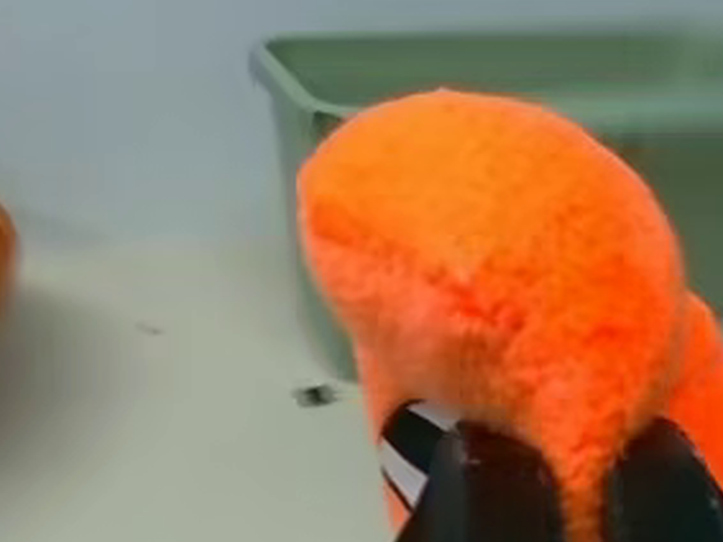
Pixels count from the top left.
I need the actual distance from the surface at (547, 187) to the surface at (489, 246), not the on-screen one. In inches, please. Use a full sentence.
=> Measured in 3D, the distance from the surface at (547, 187) to the surface at (489, 246) is 0.3 in.
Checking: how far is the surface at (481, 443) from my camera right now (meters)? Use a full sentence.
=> The z-distance from the camera to the surface at (481, 443) is 0.081 m.
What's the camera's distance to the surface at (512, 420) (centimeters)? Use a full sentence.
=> In camera coordinates, the surface at (512, 420) has a depth of 8.3 cm.
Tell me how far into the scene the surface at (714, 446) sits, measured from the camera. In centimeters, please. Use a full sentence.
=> The z-distance from the camera to the surface at (714, 446) is 9.4 cm.
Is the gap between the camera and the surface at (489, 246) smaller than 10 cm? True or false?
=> true
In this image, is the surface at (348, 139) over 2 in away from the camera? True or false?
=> true
